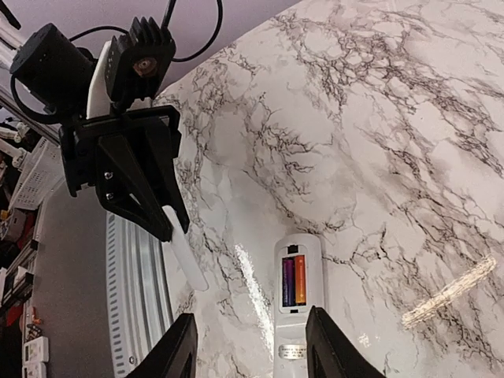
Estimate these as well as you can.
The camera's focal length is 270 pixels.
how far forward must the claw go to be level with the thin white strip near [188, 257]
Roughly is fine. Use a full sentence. To be level with the thin white strip near [188, 257], the gripper must still advance 7cm.
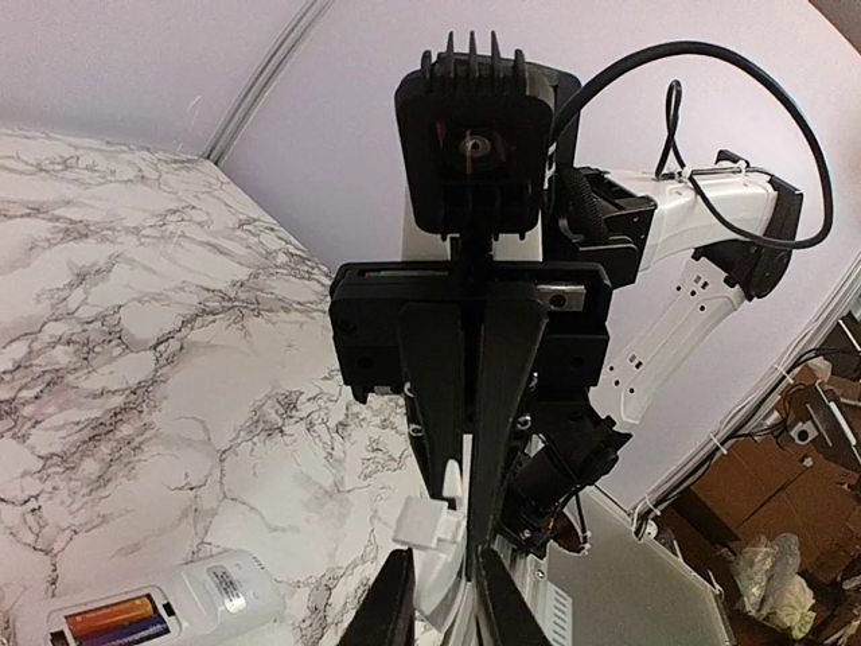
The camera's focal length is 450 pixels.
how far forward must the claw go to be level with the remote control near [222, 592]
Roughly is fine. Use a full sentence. To be level with the remote control near [222, 592], the gripper must still advance 5cm.
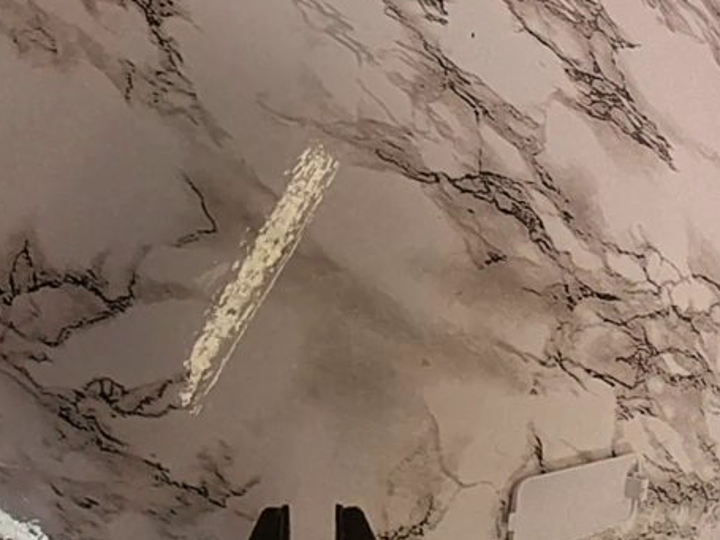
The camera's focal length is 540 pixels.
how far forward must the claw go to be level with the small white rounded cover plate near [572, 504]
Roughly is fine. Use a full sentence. To be level with the small white rounded cover plate near [572, 504], the gripper must still advance 4cm.
